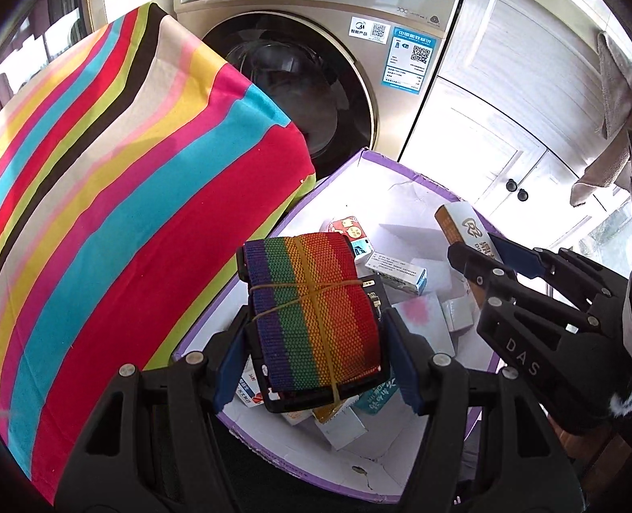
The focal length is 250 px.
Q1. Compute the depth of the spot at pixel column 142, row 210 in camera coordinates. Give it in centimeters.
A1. Depth: 17 centimeters.

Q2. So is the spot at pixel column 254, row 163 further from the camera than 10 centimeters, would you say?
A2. yep

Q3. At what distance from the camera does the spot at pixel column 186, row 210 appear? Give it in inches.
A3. It's 7 inches away.

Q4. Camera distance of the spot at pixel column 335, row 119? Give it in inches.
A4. Roughly 17 inches.

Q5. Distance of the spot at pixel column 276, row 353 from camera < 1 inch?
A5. nope

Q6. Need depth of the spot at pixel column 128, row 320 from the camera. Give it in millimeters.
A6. The camera is 133 millimeters from the spot at pixel column 128, row 320.

